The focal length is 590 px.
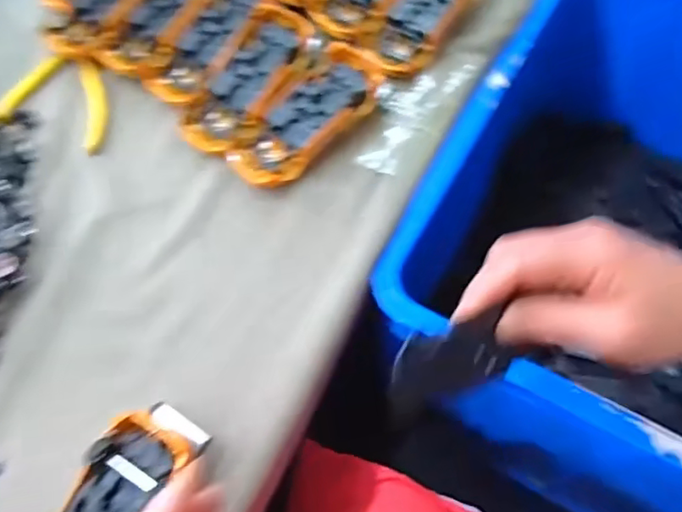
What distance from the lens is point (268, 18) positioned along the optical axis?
1.584 ft

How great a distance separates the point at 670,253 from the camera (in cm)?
28.5

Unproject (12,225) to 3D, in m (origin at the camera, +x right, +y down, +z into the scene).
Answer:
(-0.247, -0.023, 0.442)

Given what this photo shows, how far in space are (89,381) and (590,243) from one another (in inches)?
12.54

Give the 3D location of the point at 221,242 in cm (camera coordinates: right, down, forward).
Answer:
(-8.9, -1.0, 43.9)

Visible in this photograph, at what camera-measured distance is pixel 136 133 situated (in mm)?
481

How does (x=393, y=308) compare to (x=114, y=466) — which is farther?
(x=393, y=308)

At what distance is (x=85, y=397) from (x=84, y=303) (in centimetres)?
6.8

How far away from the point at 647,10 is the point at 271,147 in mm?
562

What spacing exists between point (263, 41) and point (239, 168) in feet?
0.374

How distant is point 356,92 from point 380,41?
69mm

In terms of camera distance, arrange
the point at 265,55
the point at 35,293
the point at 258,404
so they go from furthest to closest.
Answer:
the point at 265,55 > the point at 35,293 > the point at 258,404

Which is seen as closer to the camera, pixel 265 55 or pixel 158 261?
pixel 158 261

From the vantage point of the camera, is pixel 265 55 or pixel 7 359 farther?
pixel 265 55

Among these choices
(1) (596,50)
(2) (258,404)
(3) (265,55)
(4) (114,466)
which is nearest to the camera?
(4) (114,466)

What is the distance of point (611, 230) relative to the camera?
29.0cm

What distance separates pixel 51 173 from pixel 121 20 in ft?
0.480

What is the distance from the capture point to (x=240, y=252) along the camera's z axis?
1.425 feet

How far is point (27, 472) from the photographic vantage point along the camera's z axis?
1.225ft

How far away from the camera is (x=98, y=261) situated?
0.430 meters

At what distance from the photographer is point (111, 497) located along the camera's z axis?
34.0 centimetres

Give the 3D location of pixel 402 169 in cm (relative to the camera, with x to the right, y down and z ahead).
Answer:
(4.9, -6.8, 46.5)

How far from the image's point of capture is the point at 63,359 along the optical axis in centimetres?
39.7
